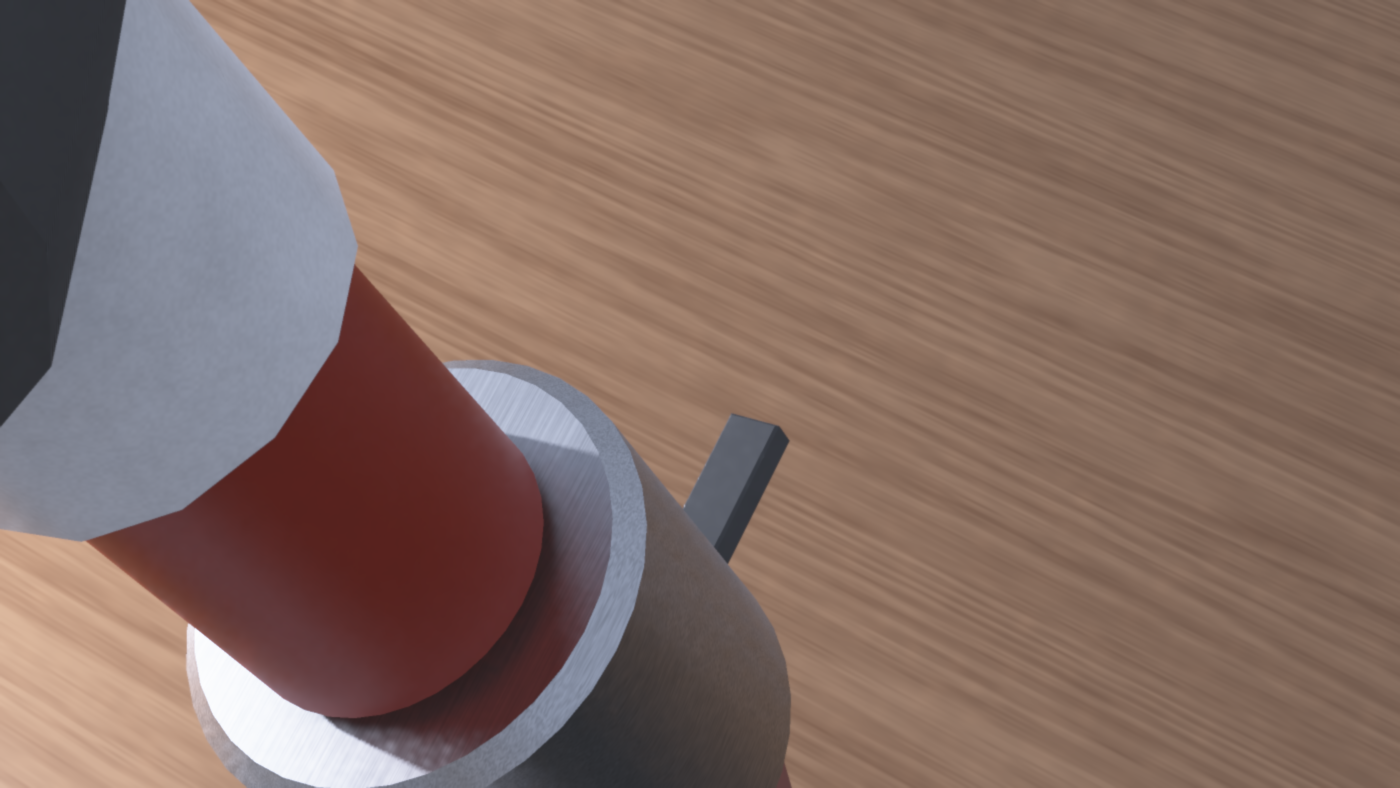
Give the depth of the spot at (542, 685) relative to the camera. Approximately 31.6 cm.
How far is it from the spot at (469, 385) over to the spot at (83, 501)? Approximately 9.1 cm.
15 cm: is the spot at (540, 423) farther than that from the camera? Yes.
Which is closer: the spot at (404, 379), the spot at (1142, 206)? The spot at (404, 379).
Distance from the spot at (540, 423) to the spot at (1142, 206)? Approximately 46.7 cm.
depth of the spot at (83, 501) Approximately 26.3 cm.
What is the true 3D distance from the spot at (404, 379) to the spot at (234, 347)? Approximately 3.9 cm.
